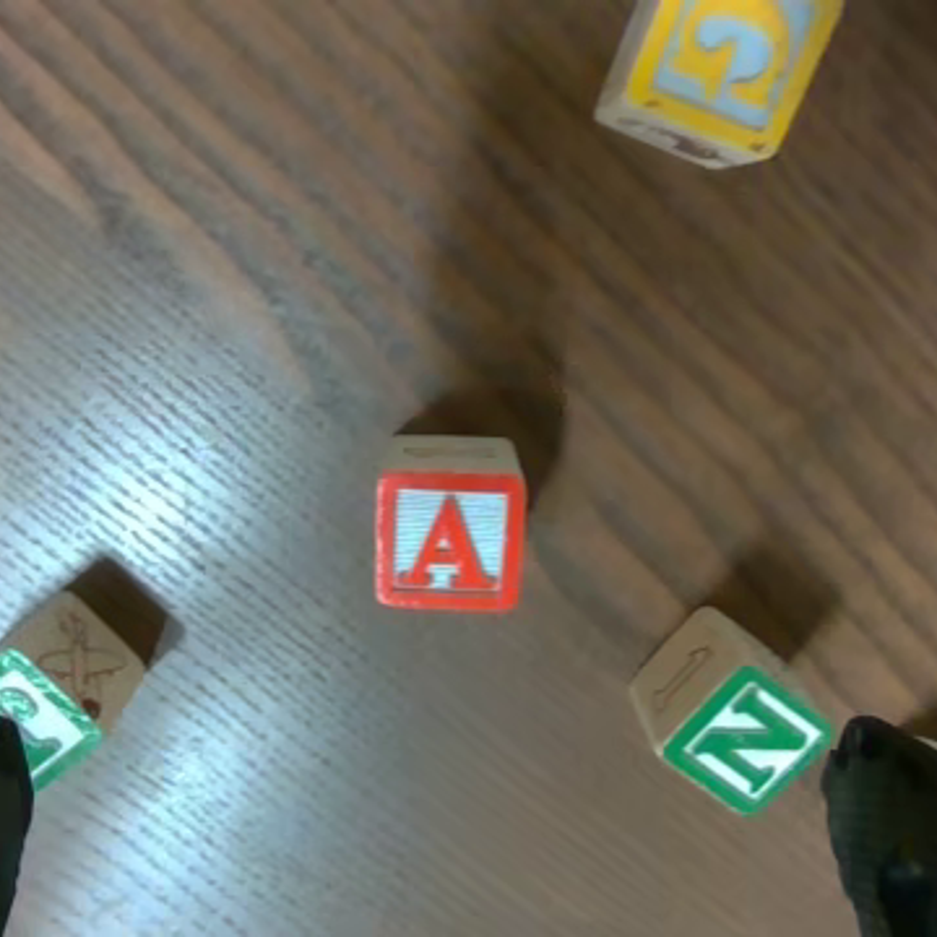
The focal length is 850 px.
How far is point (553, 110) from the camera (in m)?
0.179
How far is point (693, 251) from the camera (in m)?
0.187
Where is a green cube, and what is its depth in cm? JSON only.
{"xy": [11, 691], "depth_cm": 18.7}
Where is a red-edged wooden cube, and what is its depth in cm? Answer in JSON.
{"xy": [451, 508], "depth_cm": 17.2}
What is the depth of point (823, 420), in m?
0.196
